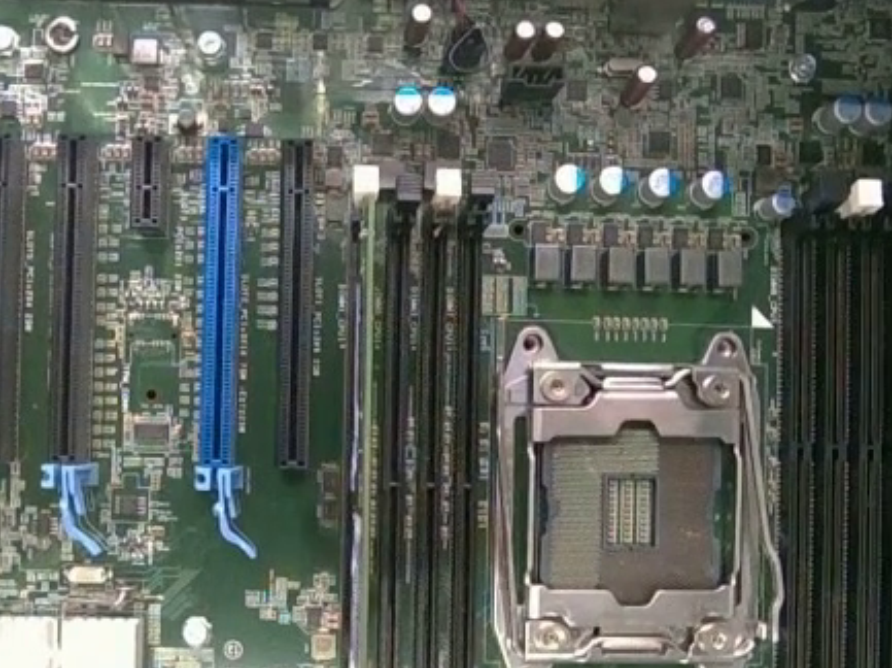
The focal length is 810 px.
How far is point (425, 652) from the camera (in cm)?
22.8
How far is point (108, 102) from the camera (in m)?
0.231
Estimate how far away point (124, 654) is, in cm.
21.9
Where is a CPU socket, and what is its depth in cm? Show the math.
Position in the image: (633, 543)
Endpoints: (636, 365), (636, 662)
Span in pixels = 662 − 365 = 297 px
True span ≈ 8.4 cm
Distance from the camera = focal length × true span ÷ span in pixels = 810 × 8.4 ÷ 297 = 22.9 cm
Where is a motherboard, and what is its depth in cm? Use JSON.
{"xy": [441, 351], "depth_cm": 23.0}
